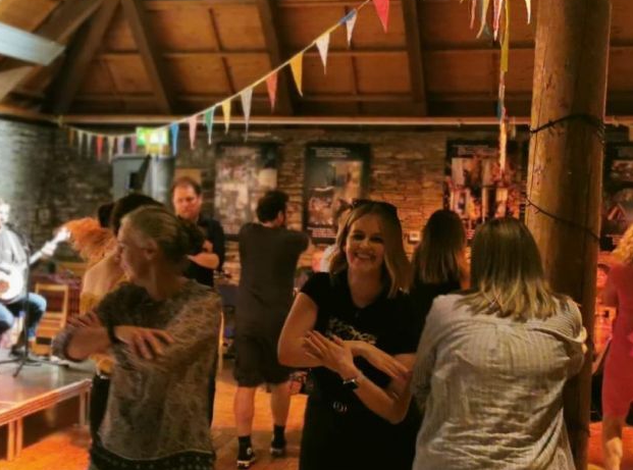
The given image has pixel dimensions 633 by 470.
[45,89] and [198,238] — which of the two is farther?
[45,89]

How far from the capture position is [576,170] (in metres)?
3.42

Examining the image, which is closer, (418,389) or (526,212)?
(418,389)

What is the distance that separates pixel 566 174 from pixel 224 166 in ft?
23.5

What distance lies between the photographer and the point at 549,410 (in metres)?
2.04

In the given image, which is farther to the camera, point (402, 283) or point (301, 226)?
point (301, 226)

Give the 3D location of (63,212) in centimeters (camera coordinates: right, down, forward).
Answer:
(-317, -28, 1075)

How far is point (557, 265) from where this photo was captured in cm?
340

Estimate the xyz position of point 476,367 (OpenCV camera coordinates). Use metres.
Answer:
(0.36, 0.30, 1.98)

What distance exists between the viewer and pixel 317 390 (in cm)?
247

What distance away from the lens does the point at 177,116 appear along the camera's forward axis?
1015 centimetres

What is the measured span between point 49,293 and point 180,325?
25.2ft

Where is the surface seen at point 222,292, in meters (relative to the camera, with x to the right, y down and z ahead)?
(-0.98, 0.60, 9.02)

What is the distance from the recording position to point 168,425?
213cm

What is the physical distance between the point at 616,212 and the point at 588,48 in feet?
20.2

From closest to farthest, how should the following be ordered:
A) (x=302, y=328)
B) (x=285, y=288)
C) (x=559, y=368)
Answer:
(x=559, y=368) < (x=302, y=328) < (x=285, y=288)

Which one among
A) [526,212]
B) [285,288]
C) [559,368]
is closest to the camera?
[559,368]

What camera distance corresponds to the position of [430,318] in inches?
83.6

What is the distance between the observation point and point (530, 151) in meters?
3.51

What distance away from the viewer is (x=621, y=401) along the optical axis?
457 centimetres

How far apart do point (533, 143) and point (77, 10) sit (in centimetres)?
664

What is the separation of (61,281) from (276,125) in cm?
302

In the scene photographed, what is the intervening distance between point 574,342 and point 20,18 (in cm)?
799
